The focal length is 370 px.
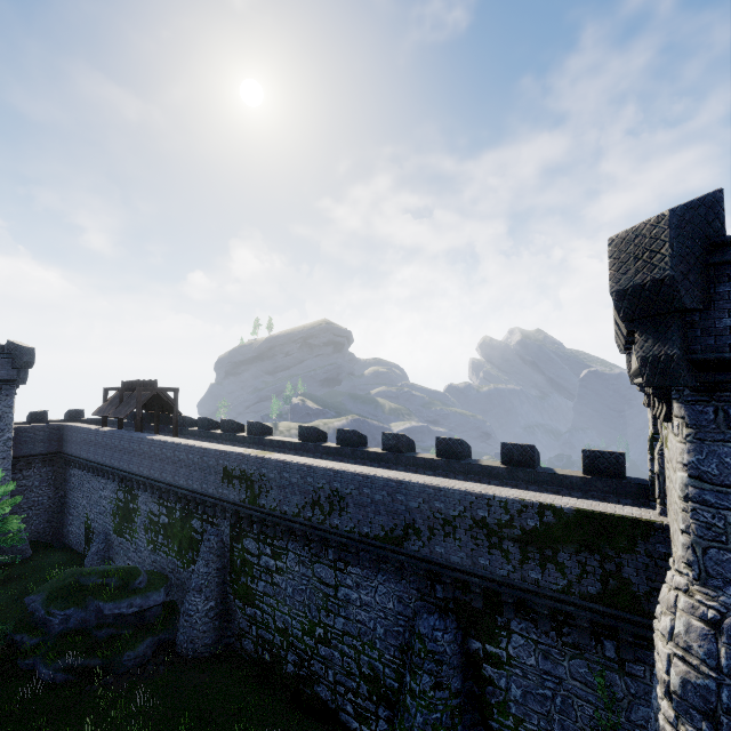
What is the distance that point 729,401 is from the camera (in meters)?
6.69

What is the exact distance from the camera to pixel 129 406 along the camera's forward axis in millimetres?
27844

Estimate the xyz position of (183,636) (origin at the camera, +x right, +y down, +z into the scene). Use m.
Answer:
(-9.31, 13.87, 18.69)

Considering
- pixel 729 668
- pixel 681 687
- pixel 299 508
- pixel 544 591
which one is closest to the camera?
pixel 729 668

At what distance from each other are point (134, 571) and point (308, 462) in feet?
44.7

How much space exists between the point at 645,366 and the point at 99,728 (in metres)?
23.0

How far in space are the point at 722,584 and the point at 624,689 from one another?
19.0 feet

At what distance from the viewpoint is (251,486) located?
18125mm

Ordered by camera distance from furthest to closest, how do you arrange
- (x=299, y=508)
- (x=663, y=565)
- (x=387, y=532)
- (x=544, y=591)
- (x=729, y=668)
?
(x=299, y=508), (x=387, y=532), (x=544, y=591), (x=663, y=565), (x=729, y=668)

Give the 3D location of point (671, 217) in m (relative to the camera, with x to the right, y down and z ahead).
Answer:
(5.42, -2.62, 6.48)

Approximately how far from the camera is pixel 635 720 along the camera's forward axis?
9680 millimetres

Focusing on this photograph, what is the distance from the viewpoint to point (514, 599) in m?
11.4

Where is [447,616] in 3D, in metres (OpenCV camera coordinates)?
(2.84, 8.72, 12.71)

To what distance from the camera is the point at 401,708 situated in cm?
1230

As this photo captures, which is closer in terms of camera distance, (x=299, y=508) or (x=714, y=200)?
(x=714, y=200)

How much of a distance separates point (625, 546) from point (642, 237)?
779 cm

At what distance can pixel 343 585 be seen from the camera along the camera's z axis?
50.2ft

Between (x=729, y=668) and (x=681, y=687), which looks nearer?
(x=729, y=668)

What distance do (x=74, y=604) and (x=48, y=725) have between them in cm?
521

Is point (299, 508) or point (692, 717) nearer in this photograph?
point (692, 717)

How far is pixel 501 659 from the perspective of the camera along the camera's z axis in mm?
11633

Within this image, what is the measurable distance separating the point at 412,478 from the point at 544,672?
264 inches

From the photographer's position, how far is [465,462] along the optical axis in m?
16.2
